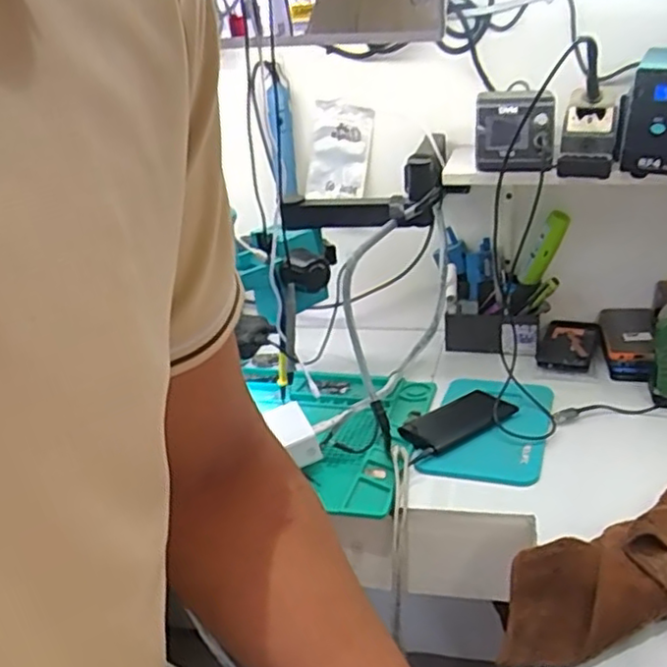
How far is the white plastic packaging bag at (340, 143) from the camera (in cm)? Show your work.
Edge pixels: (345, 101), (333, 200)
Real size ≈ 14.8 cm
Size in the image = √((345 - 333)² + (200 - 101)²) = 100 px
Focal length ≈ 670 px
Distance from the camera = focal length × real size / size in the image = 670 × 14.8 / 100 = 99.2 cm
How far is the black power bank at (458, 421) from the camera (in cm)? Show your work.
Edge pixels: (413, 447), (510, 403)
Real size ≈ 13.2 cm
Size in the image = √((510 - 413)² + (447 - 403)²) = 107 px
Distance from the camera = focal length × real size / size in the image = 670 × 13.2 / 107 = 82.7 cm
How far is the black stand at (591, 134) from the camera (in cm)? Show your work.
Edge pixels: (602, 90), (592, 178)
Real size ≈ 9.8 cm
Size in the image = √((602 - 592)² + (178 - 90)²) = 89 px
Distance from the camera = focal length × real size / size in the image = 670 × 9.8 / 89 = 73.8 cm
